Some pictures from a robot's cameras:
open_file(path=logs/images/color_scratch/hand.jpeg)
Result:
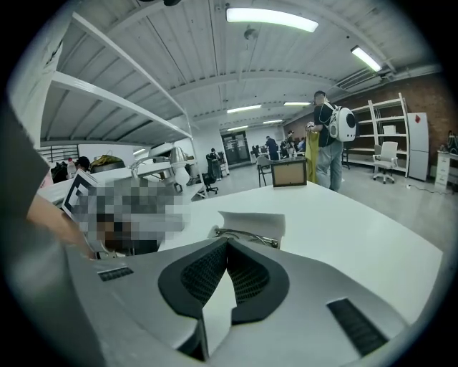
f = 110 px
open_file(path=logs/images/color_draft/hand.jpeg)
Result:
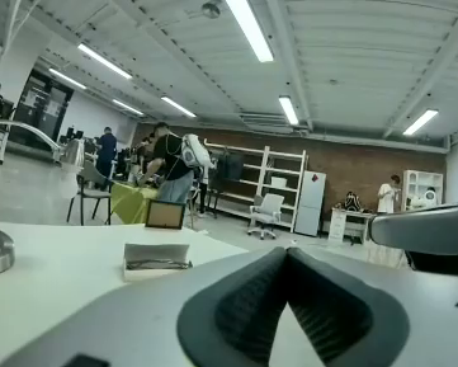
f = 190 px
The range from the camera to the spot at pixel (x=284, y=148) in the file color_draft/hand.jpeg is 4.8 m.
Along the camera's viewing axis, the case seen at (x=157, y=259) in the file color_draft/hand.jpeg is 0.5 m out.
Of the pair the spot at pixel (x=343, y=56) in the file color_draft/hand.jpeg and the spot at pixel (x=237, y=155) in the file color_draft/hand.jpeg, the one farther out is the spot at pixel (x=237, y=155) in the file color_draft/hand.jpeg.
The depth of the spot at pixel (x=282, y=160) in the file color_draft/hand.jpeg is 4.8 m.
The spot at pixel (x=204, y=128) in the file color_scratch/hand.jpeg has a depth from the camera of 4.3 m.
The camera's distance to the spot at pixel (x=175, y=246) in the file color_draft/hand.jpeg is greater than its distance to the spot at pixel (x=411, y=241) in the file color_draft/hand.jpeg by 0.4 m.
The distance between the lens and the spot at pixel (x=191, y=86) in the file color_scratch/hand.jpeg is 1.9 m.
